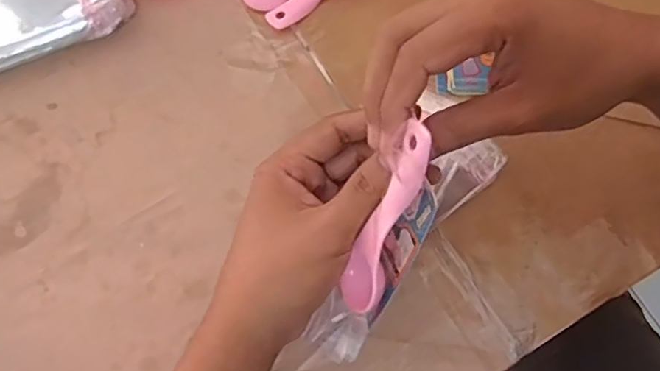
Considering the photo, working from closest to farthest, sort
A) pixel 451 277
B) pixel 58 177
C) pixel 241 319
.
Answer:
pixel 241 319 → pixel 451 277 → pixel 58 177

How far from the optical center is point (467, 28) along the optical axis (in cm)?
25.4

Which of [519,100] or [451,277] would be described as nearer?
[519,100]

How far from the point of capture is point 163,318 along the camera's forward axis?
0.383 m

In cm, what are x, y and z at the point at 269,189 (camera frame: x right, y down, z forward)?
(-3.1, 0.3, 31.7)

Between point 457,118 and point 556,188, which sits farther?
point 556,188

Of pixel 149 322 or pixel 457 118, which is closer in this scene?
pixel 457 118

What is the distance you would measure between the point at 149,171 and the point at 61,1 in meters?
0.142

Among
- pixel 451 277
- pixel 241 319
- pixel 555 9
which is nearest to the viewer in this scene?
pixel 555 9

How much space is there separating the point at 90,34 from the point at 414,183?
29.7cm

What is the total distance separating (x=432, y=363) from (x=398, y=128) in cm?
16.8

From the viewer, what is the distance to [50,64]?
46.1cm

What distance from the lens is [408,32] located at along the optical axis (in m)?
0.273

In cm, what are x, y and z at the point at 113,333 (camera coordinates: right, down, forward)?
(-13.8, 9.6, 38.4)

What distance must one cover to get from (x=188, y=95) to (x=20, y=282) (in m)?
0.170

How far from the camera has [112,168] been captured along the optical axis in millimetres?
424

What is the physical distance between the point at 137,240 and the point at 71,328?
0.225ft

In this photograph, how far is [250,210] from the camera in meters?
0.318

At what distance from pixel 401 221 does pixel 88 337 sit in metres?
0.223

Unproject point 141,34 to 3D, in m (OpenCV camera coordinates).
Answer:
(-0.141, -0.114, 0.464)

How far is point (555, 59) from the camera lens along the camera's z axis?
259mm

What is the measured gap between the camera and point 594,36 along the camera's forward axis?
260mm

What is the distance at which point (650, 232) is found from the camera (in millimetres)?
375
